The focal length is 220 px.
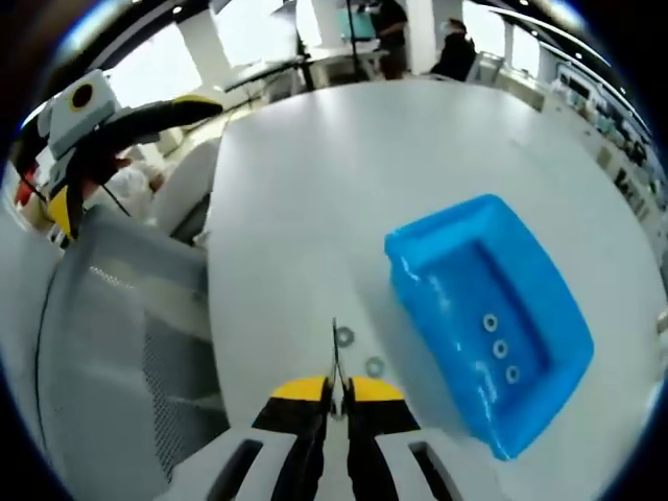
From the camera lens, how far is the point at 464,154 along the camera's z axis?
0.876 feet

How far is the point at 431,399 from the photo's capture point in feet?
0.440

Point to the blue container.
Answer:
[418,262]

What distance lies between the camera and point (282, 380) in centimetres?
15.6

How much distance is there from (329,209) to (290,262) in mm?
75

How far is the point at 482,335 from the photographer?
0.148 metres

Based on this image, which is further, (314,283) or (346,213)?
(346,213)

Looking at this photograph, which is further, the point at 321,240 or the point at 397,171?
the point at 397,171

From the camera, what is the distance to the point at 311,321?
0.585ft

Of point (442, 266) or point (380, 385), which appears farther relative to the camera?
point (442, 266)

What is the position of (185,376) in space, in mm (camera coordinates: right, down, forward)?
(-146, 103, 159)

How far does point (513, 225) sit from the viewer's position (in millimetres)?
143

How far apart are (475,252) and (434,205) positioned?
0.235 feet

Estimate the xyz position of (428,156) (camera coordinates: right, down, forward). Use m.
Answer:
(0.134, -0.164, 0.270)

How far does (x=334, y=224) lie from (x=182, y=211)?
2.754 feet

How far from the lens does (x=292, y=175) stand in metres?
0.280

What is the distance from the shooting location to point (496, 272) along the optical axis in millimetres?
171

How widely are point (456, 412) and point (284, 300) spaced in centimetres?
17.4
